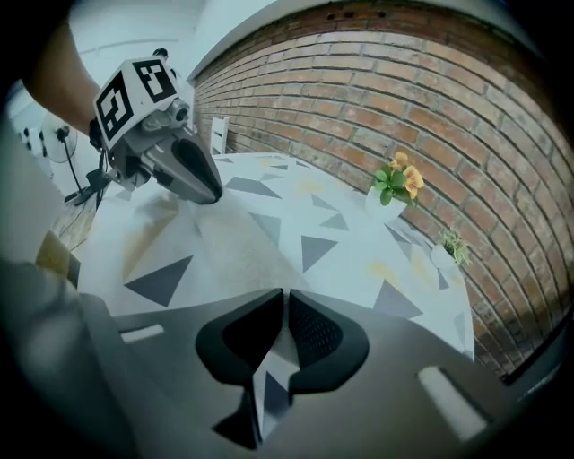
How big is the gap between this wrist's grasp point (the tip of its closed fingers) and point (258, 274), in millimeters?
30

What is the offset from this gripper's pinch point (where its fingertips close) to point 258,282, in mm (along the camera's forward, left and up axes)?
(15, 22, -3)

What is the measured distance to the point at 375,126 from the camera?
0.291 m

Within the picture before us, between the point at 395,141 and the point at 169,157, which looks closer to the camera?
the point at 169,157

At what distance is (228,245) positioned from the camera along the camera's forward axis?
0.142 m

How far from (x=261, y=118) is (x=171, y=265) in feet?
2.464

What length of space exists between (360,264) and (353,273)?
24mm

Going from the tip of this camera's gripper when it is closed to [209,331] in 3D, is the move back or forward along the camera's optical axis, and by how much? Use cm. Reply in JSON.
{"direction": "back", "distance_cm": 6.1}

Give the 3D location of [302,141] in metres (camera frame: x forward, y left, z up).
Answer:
(0.474, -0.055, 0.323)

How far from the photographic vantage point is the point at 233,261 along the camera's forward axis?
13.3cm

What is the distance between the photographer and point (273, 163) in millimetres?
413

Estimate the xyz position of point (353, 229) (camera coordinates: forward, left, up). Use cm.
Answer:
(23.0, -11.9, -1.1)

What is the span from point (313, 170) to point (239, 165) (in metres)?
0.251

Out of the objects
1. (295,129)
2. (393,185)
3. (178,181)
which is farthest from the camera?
(295,129)

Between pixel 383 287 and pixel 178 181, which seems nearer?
pixel 178 181

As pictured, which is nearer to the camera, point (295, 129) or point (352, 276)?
point (352, 276)

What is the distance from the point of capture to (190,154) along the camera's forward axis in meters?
0.152

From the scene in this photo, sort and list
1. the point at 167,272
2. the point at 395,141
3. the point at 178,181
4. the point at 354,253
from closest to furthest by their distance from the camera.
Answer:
1. the point at 167,272
2. the point at 178,181
3. the point at 354,253
4. the point at 395,141

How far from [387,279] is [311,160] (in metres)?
0.456

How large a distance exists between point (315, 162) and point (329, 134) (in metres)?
0.115

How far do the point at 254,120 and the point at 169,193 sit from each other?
0.670 metres

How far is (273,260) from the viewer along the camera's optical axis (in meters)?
0.138

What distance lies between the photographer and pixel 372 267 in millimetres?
169

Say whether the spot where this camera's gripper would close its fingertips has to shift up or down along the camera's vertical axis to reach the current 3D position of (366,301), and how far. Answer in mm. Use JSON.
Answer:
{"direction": "down", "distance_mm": 35}

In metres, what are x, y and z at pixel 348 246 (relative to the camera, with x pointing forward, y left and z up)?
(0.192, -0.090, -0.035)

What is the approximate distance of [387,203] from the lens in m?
0.227

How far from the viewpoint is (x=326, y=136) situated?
40.6 centimetres
